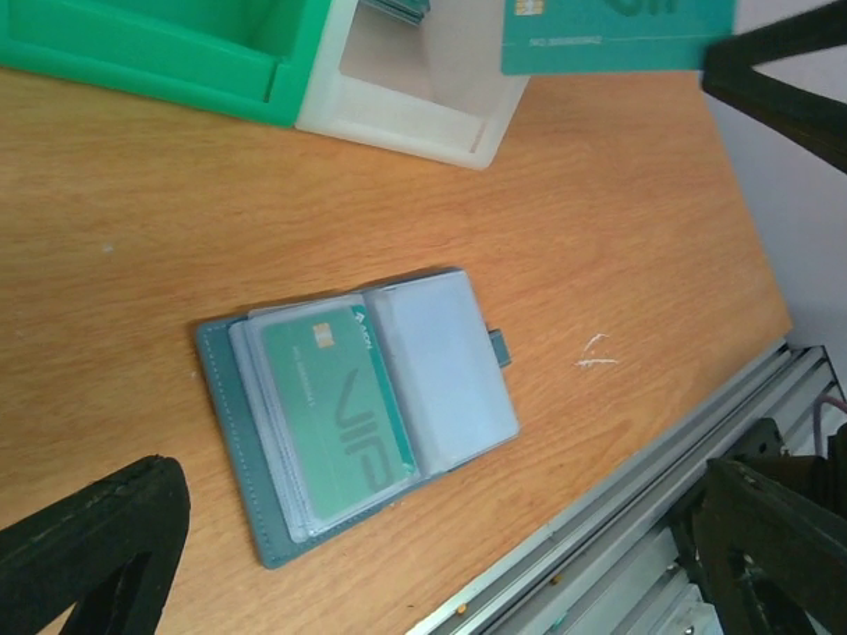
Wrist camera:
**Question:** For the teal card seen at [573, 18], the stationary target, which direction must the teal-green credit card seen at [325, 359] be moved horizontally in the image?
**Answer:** right

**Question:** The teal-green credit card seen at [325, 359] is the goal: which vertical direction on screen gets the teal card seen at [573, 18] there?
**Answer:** down

